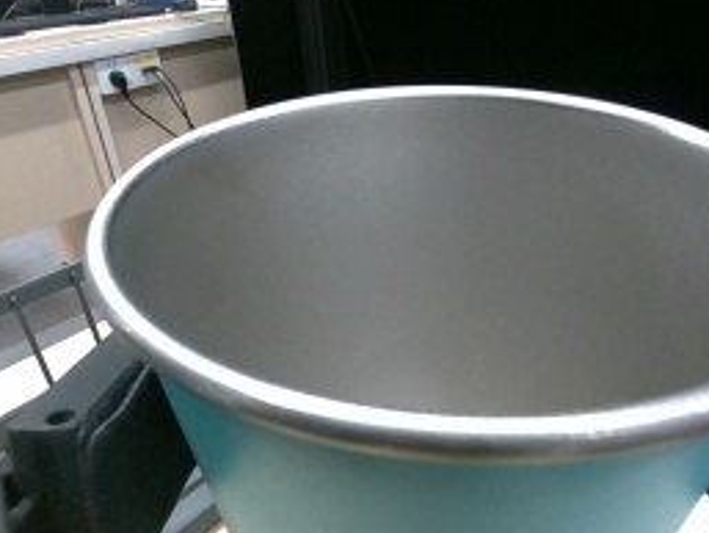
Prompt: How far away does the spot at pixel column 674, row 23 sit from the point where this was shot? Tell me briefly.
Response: The depth is 3.0 ft.

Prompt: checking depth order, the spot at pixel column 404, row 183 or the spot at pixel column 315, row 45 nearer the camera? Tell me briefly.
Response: The spot at pixel column 404, row 183 is closer to the camera.

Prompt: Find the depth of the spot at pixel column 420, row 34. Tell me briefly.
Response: The camera is 4.2 ft from the spot at pixel column 420, row 34.

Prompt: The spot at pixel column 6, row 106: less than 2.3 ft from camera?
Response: no

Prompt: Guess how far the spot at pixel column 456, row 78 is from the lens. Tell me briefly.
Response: The spot at pixel column 456, row 78 sits about 4.1 ft away.

